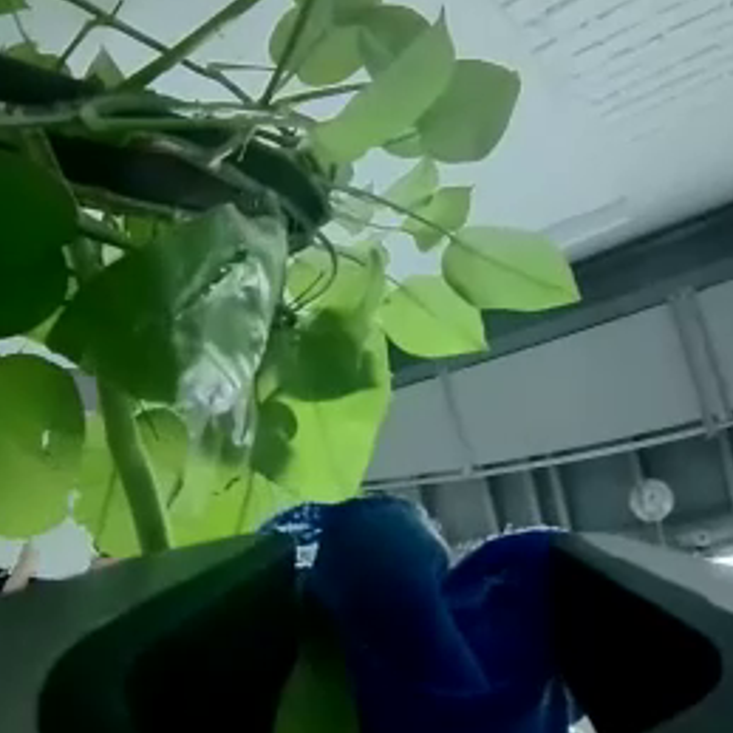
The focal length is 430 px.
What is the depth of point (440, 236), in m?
0.496
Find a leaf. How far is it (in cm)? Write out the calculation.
Position in the image: (496, 267)
Edge pixels: (442, 268), (570, 268)
Span in pixels = 570 − 442 = 128 px
Physical span ≈ 14.6 cm
Depth = focal length × physical span / span in pixels = 430 × 14.6 / 128 = 49.0 cm
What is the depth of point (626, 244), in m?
2.153
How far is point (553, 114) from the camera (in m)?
0.898
